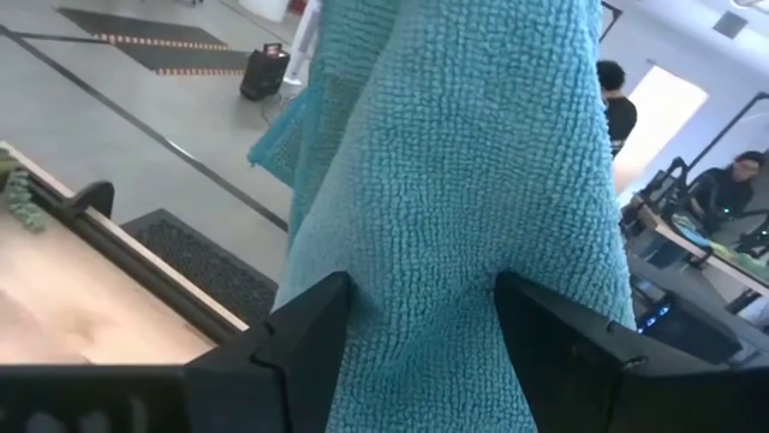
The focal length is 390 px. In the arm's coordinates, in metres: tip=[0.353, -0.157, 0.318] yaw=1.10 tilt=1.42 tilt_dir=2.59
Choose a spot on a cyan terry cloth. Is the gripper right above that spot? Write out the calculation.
Cyan terry cloth: at (436, 146)
Spot straight below the gripper: (424, 284)
Offset right in the image ≈ -0.017 m (measured in the arm's xy plane; from this camera angle, the point appears right of the landing spot)
Offset up in the image ≈ 0.005 m
Image right, in the arm's axes = (cos(yaw), sin(yaw)) = (cos(1.10), sin(1.10)) = (0.454, 0.891)
Image up, in the arm's axes = (-sin(yaw), cos(yaw)) = (-0.891, 0.454)
Move = offset right × image right + offset up × image up = -0.017 × (0.454, 0.891) + 0.005 × (-0.891, 0.454) = (-0.012, -0.013) m
Goal = tip + move = (0.353, -0.157) + (-0.012, -0.013) = (0.341, -0.170) m
Distance to move = √((-0.012)² + (-0.013)²) = 0.018 m
Lined up (within 0.02 m)? 0.018 < 0.02, so yes
